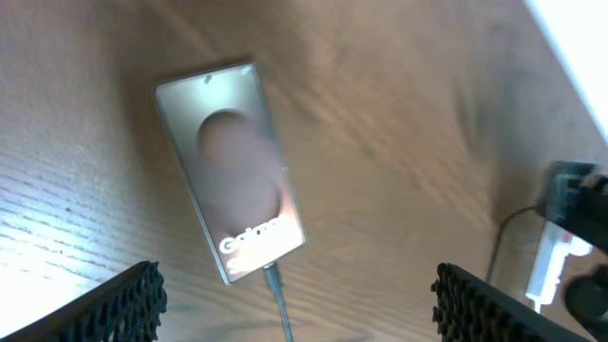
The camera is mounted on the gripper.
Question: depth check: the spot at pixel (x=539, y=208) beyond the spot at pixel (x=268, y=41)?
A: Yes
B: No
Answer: A

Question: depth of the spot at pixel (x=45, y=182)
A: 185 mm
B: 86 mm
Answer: A

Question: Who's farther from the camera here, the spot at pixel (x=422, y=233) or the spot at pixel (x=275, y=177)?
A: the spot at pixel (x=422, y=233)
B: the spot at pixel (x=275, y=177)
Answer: A

